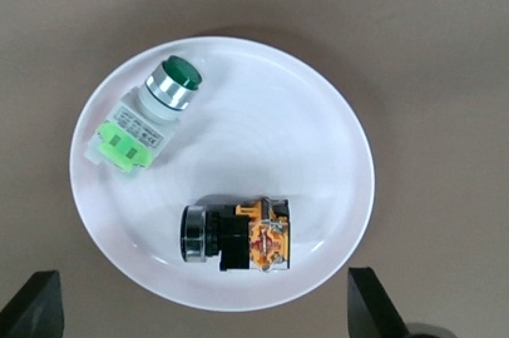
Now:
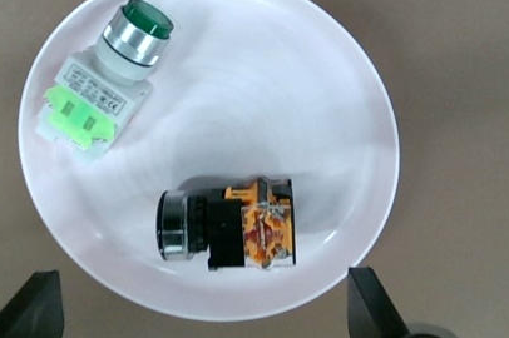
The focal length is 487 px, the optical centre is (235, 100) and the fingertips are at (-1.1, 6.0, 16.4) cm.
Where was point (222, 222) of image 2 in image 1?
[233, 234]
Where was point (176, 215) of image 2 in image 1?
[196, 226]
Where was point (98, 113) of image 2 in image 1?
[139, 145]
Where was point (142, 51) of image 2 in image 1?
[176, 99]
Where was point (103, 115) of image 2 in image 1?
[143, 147]
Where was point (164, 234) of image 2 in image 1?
[187, 241]
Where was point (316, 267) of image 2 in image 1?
[305, 270]
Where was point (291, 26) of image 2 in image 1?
[294, 83]
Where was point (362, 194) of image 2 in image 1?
[344, 214]
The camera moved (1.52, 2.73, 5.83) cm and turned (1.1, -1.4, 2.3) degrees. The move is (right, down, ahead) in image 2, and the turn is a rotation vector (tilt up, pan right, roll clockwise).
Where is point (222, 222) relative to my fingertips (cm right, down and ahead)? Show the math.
Same point in image 1: (233, 234)
Lens distortion: small
Corrected for the turn = (233, 234) rotated by (-1.1, 1.4, -2.3) degrees = (251, 244)
Disparity in x = 251 − 222 = 29 px
Pixels from centre = 251 − 235 = 16 px
Depth = (focal length × move right − pixels from centre × move ahead) / disparity = (487 × 1.52 − 16 × 5.83) / 29 = (740.24 − 93.28) / 29 = 646.96 / 29 = 22.3 cm
Right of the camera = (x − centre x) × depth / focal length = (222 − 235) × 22.3 / 487 = -0.6 cm
Down from the camera = (y − centre y) × depth / focal length = (222 − 100) × 22.3 / 487 = 5.6 cm
Offset = (right, down, depth) − fingertips = (-0.6, 5.6, 22.3) − (-1.1, 6.0, 16.4) = (0.5, -0.4, 5.9) cm
Is that point where the fingertips would close? no
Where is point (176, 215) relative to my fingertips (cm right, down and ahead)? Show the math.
Same point in image 1: (196, 226)
Lens distortion: small
Corrected for the turn = (196, 226) rotated by (-1.1, 1.4, -2.3) degrees = (213, 237)
Disparity in x = 213 − 176 = 37 px
Pixels from centre = 213 − 235 = -22 px
Depth = (focal length × move right − pixels from centre × move ahead) / disparity = (487 × 1.52 − (-22) × 5.83) / 37 = (740.24 − (-128.26)) / 37 = 868.5 / 37 = 23.5 cm
Right of the camera = (x − centre x) × depth / focal length = (176 − 235) × 23.5 / 487 = -2.8 cm
Down from the camera = (y − centre y) × depth / focal length = (215 − 100) × 23.5 / 487 = 5.5 cm
Offset = (right, down, depth) − fingertips = (-2.8, 5.5, 23.5) − (-1.1, 6.0, 16.4) = (-1.7, -0.5, 7.1) cm
Is that point where the fingertips would close? no
